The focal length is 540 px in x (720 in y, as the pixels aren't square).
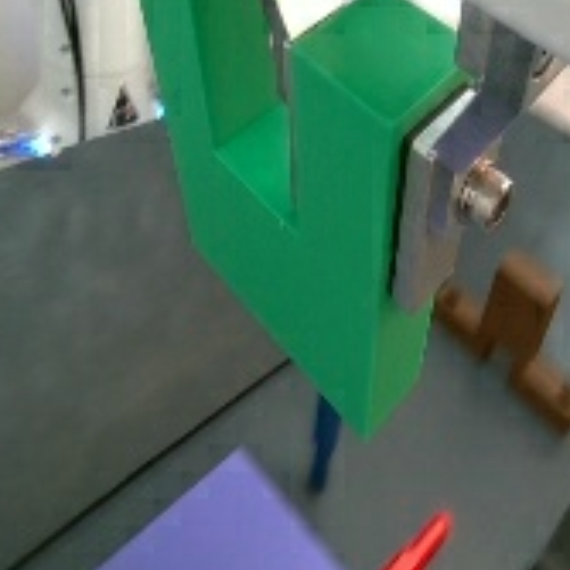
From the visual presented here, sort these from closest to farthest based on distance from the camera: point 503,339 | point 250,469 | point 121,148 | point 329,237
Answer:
point 329,237
point 250,469
point 121,148
point 503,339

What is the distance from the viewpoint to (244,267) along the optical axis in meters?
0.195

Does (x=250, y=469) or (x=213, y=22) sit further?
(x=250, y=469)

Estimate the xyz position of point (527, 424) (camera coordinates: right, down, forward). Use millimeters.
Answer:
(255, 110, 534)

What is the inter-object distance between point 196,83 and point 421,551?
0.350 meters

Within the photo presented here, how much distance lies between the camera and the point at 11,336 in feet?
1.357

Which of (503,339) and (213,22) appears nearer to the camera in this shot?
(213,22)

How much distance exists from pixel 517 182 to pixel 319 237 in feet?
1.908

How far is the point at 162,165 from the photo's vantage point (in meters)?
0.492

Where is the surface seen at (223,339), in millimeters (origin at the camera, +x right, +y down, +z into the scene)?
(-57, 39, 513)

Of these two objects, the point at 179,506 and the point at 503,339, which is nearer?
the point at 179,506

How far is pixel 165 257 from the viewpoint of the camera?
1.602 feet

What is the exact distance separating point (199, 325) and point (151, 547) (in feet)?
0.575

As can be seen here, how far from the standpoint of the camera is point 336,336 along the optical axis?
16.1 cm

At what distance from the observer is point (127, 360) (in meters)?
0.460

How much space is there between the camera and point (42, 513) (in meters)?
0.411

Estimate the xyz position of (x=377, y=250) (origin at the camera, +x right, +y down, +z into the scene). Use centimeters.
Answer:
(2.2, -0.6, 12.8)

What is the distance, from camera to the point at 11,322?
16.32 inches

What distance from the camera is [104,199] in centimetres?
46.3

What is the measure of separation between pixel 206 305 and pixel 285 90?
383 mm

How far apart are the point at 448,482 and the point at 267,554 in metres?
0.202

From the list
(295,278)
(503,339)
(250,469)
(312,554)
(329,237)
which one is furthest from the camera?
(503,339)

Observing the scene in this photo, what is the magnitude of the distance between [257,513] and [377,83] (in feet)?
1.031
